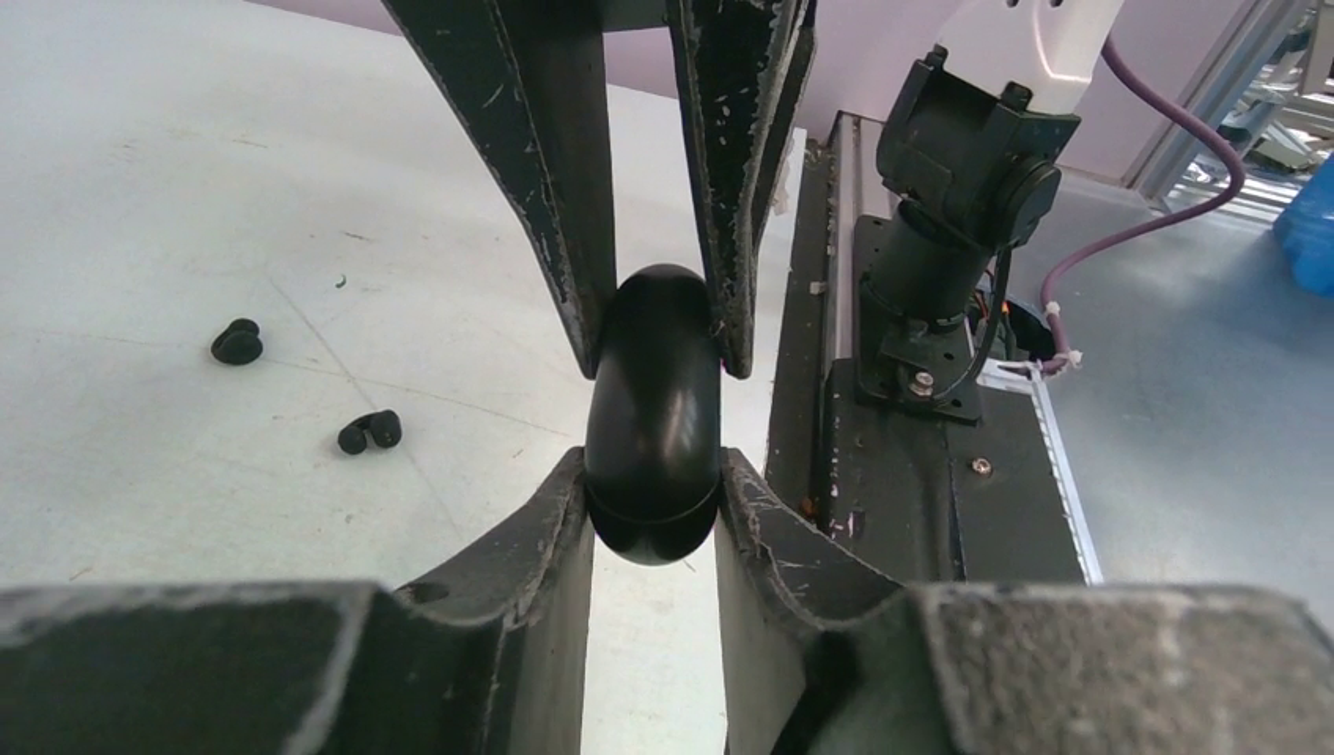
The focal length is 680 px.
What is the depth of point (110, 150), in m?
0.440
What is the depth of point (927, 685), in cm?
4.0
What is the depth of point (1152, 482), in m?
0.363
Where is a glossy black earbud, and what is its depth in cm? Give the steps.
Position in the image: (238, 346)
Edges: (222, 363), (258, 326)
Size in the image = √((258 − 222)² + (363 − 326)²) = 52 px
Real size ≈ 2.4 cm
Distance from the camera = focal length × real size ÷ size in the image = 680 × 2.4 ÷ 52 = 31.4 cm
